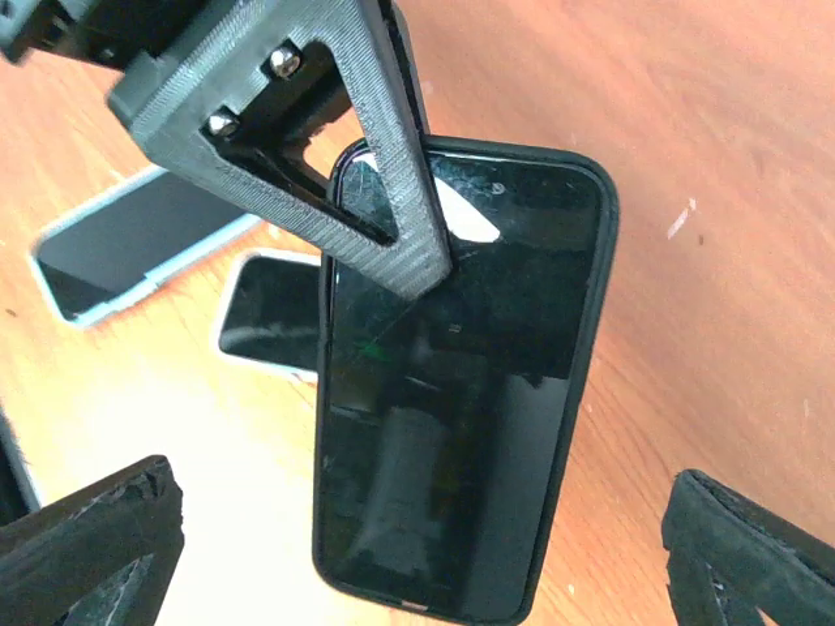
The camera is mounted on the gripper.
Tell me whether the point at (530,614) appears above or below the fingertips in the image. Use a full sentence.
The point at (530,614) appears below the fingertips in the image.

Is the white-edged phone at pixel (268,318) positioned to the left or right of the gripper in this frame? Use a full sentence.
The white-edged phone at pixel (268,318) is positioned to the gripper's left.

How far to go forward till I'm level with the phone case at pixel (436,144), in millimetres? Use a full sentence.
The fingertips would come level with the phone case at pixel (436,144) after a forward move of 69 millimetres.

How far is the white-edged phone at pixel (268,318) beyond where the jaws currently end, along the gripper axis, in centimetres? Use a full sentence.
In the pointing direction, the distance still to close between the jaws and the white-edged phone at pixel (268,318) is 21.0 centimetres.

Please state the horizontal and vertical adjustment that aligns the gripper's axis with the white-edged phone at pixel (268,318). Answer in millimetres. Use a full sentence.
The alignment correction needed for the white-edged phone at pixel (268,318) in the tool frame is 98 millimetres left and 80 millimetres down.

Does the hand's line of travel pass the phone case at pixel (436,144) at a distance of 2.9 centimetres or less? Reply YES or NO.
NO

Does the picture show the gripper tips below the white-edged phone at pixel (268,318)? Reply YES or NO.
YES.

